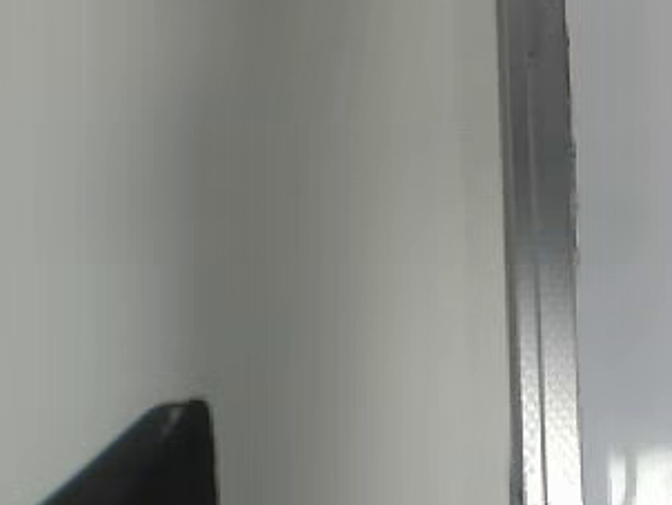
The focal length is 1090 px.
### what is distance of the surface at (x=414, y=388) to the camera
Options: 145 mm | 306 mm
306 mm

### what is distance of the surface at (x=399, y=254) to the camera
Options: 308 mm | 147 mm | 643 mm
308 mm

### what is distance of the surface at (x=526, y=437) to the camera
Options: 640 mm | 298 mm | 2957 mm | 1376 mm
298 mm

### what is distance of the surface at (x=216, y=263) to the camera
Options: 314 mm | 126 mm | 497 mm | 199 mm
314 mm

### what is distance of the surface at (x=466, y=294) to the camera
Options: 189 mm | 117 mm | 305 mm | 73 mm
305 mm

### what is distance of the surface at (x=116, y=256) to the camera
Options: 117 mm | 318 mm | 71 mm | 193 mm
318 mm

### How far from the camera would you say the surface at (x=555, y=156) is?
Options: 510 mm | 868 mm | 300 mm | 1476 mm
300 mm

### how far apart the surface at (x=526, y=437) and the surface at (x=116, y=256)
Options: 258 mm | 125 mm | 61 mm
125 mm

